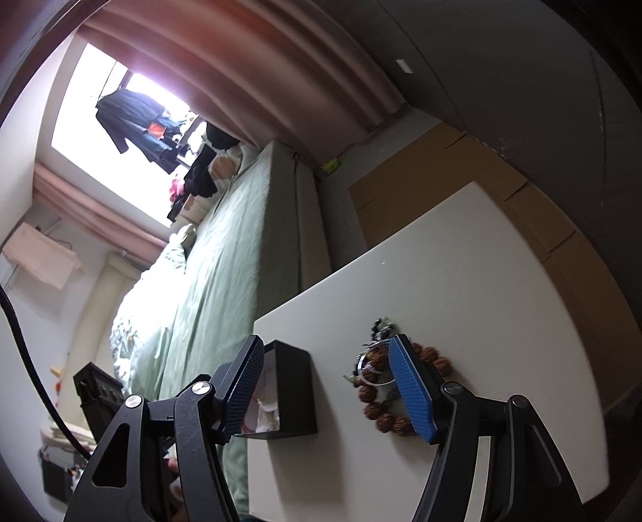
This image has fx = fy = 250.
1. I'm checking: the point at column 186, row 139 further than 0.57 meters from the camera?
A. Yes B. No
A
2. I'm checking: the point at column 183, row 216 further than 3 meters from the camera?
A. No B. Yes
A
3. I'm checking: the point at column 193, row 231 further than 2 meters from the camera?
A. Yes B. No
B
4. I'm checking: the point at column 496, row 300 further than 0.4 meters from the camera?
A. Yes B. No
B
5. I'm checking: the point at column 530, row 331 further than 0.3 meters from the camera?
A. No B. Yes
A
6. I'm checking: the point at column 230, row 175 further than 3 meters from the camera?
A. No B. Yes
A
